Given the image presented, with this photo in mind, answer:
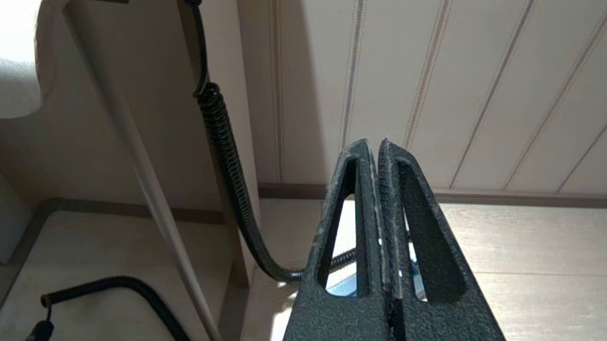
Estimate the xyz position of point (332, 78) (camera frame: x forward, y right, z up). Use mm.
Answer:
(872, 55, 170)

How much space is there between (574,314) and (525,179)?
13.06 inches

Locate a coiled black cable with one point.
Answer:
(224,140)

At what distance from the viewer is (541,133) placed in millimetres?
974

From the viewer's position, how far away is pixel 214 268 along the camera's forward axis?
1.092m

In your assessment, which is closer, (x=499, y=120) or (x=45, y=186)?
(x=499, y=120)

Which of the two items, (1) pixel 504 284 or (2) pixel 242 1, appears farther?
(1) pixel 504 284

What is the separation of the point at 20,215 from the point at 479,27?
43.26 inches

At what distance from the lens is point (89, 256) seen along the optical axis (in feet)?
3.712

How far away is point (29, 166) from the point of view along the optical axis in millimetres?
1075

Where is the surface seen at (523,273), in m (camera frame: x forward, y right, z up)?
(1.080, 0.523, -0.245)

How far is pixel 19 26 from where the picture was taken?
24.5 centimetres

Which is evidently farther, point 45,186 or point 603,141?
point 45,186

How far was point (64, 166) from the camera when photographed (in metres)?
1.069

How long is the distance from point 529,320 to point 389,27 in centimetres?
73.1

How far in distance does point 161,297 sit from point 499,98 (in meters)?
0.835

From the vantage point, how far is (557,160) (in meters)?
1.056

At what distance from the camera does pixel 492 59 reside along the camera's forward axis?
81.1cm
